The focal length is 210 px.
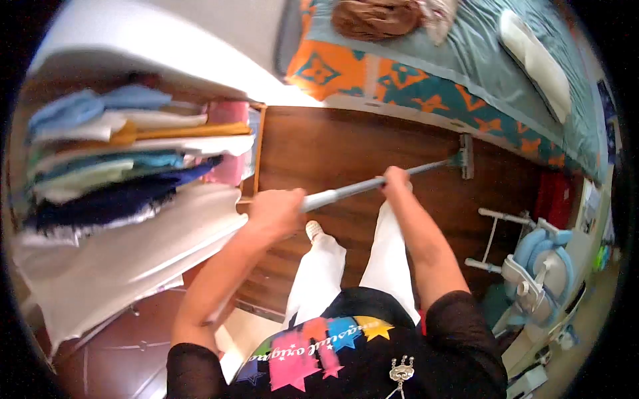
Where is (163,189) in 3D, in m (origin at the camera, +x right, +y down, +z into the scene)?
(-0.476, -0.032, 0.518)

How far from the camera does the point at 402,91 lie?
25.02 inches

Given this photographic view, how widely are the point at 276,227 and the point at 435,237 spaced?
274 mm

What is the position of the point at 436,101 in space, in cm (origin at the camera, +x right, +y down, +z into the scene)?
(46.7, -37.7, 61.9)

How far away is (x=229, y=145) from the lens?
86.5cm

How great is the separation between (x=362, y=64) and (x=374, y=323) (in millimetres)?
701

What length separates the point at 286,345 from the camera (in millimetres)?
225

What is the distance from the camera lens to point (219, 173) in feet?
3.580

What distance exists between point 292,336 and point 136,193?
0.523 m

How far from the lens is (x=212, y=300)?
244 millimetres

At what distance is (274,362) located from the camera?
0.193 meters

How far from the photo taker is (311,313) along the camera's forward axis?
0.617m

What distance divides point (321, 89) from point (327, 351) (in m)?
0.793

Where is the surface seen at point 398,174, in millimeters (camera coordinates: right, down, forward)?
(209, -63, 481)

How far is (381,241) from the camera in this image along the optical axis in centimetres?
76.9

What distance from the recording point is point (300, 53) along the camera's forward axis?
0.585 metres
